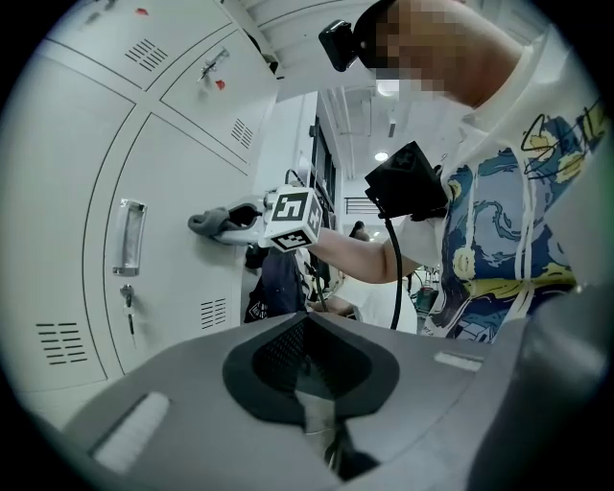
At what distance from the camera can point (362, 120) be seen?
3.210 metres

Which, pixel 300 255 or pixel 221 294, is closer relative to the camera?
pixel 221 294

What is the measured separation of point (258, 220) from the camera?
0.256 metres

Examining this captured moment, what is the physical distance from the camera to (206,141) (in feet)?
0.742

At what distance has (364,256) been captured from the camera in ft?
1.098

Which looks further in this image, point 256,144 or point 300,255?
point 300,255

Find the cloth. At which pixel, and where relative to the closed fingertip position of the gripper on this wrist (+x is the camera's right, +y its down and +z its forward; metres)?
[205, 222], offset (-0.173, -0.090, 0.101)

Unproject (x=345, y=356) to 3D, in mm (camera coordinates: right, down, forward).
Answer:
(21, 58, 63)

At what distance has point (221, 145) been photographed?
26.0 centimetres

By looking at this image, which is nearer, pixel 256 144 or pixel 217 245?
pixel 217 245

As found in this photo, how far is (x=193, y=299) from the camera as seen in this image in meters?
0.242

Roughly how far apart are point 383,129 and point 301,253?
15.545 feet

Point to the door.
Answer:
(173, 162)

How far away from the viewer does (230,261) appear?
33.5 centimetres

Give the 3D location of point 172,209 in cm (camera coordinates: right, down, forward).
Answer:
(-23.0, -6.0, 19.4)

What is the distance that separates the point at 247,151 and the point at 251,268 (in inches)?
33.25

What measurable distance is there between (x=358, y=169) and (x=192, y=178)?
6.061 m

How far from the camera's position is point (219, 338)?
63mm

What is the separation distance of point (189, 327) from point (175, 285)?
10.0cm
